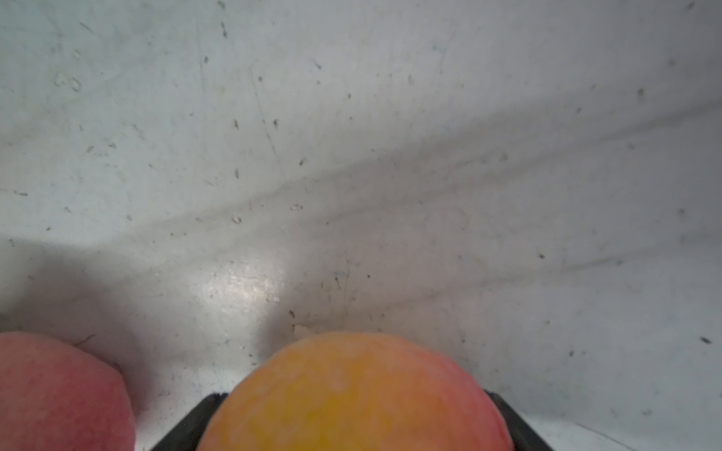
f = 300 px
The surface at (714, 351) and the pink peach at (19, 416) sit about 0.196 m from each other.
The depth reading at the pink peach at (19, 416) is 0.076 m.
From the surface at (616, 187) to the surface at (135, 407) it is 0.181 m.
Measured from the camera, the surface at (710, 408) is 0.094 m away.
